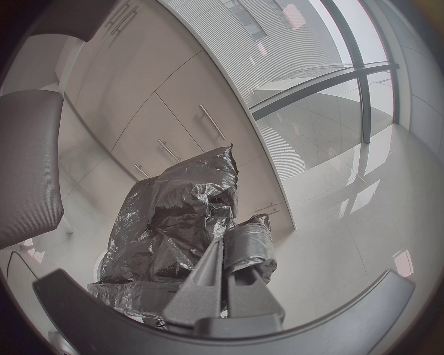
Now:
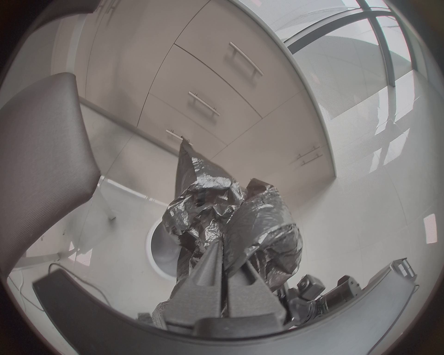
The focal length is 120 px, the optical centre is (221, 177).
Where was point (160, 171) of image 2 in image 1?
[122, 199]
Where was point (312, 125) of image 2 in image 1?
[270, 185]
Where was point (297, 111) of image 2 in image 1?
[255, 172]
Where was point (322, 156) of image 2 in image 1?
[279, 212]
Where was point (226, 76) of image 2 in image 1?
[193, 133]
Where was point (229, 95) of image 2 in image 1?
[193, 149]
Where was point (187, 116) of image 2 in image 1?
[155, 157]
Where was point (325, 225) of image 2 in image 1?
[279, 275]
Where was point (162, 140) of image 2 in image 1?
[131, 170]
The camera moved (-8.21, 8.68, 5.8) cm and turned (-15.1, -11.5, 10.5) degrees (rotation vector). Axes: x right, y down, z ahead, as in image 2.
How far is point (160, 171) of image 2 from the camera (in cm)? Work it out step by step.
Same point in image 1: (122, 199)
Lens distortion: too large to triangulate
Depth ≈ 65.6 cm
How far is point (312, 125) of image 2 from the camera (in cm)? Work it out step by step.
Same point in image 1: (270, 185)
Lens distortion: too large to triangulate
Depth ≈ 45.9 cm
